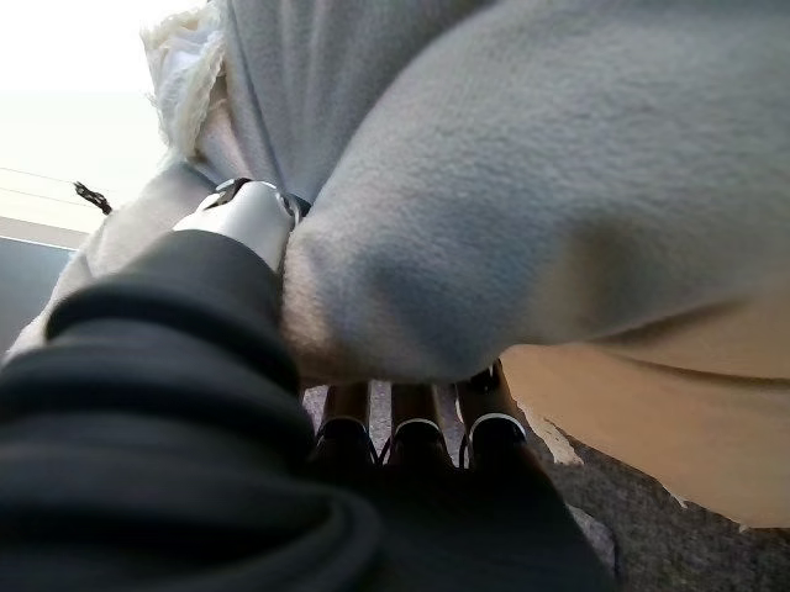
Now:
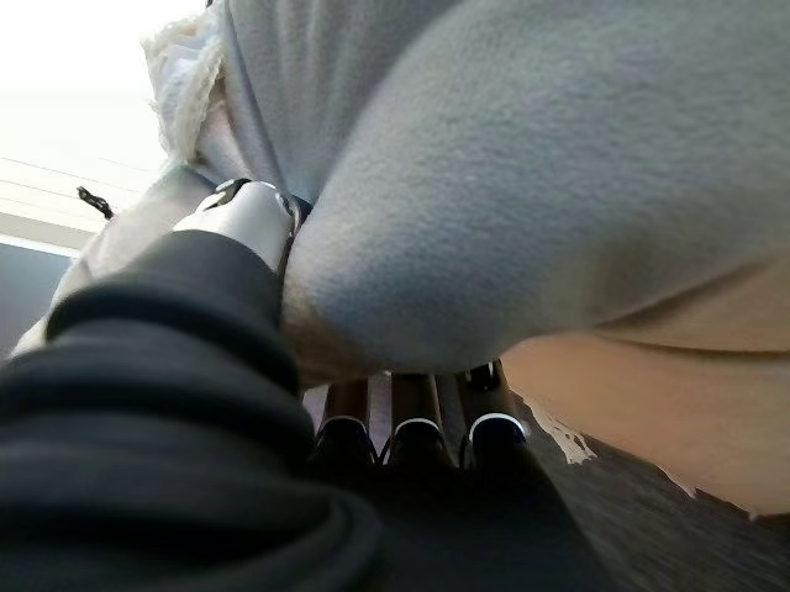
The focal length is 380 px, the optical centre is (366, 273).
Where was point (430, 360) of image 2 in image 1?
on the gripper
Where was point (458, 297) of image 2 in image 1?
moved
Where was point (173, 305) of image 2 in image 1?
on the gripper
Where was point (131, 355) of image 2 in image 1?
on the gripper
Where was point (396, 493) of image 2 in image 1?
on the gripper
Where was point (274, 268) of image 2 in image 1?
on the gripper
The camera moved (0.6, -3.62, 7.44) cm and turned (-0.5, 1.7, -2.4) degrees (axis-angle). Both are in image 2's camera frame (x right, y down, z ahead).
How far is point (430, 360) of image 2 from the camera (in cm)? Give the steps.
In image 1: it moves with the camera, so can't triangulate
Estimated depth ~ 7.1 cm
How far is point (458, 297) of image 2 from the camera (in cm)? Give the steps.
In image 1: it moved, so can't triangulate
Estimated depth ~ 6.2 cm
